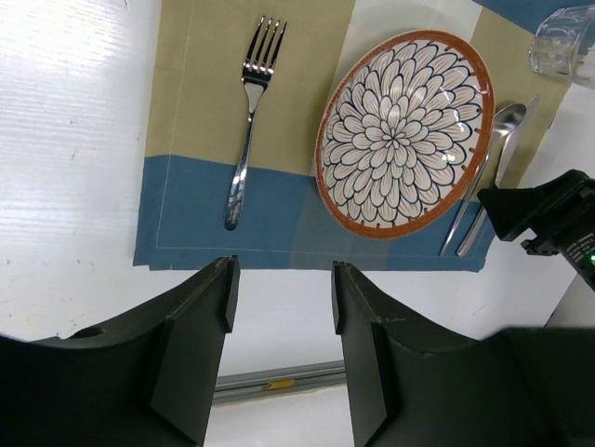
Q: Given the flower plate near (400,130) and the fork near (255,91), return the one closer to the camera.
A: fork
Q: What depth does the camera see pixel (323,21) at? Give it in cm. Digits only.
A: 30.5
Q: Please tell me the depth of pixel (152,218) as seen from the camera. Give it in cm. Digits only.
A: 33.0
